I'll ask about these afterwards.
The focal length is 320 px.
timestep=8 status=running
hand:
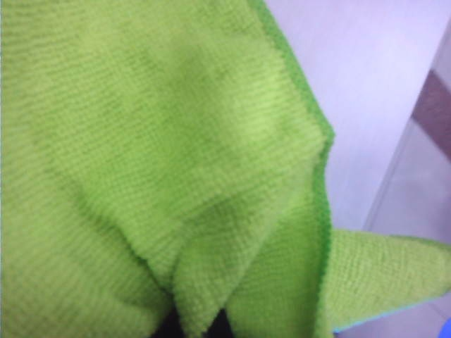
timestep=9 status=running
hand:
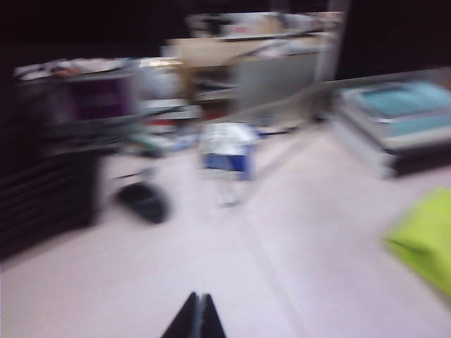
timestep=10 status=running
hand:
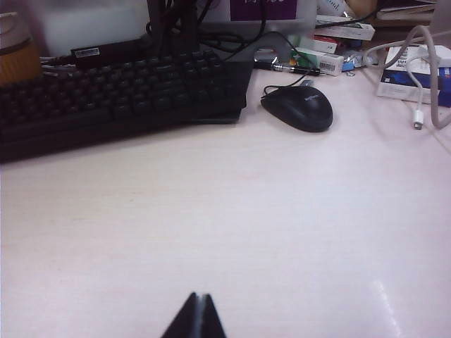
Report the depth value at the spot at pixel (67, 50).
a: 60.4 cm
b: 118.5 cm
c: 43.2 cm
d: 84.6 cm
a: 60.4 cm

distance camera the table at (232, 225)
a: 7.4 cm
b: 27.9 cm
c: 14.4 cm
b: 27.9 cm

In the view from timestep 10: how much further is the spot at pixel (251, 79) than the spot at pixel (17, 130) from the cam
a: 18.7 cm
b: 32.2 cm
a: 18.7 cm

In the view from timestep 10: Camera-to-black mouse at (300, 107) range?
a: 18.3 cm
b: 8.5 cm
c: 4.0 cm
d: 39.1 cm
d: 39.1 cm

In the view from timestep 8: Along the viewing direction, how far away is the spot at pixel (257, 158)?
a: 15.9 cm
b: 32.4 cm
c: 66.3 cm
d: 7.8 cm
d: 7.8 cm

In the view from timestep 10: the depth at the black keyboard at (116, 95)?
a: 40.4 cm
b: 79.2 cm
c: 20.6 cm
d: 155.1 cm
a: 40.4 cm

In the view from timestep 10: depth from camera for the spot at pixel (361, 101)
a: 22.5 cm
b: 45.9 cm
b: 45.9 cm

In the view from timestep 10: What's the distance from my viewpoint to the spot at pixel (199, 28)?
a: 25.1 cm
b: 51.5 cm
b: 51.5 cm

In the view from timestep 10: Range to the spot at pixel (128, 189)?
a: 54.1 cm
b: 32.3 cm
b: 32.3 cm

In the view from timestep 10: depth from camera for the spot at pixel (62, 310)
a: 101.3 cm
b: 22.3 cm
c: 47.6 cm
b: 22.3 cm

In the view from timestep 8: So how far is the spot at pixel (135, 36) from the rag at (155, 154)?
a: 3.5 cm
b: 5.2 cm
a: 3.5 cm

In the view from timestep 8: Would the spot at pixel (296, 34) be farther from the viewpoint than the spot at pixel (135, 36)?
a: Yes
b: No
a: Yes

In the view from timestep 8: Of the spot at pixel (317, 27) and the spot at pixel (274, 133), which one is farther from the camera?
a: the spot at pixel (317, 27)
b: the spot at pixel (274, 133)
a: the spot at pixel (317, 27)

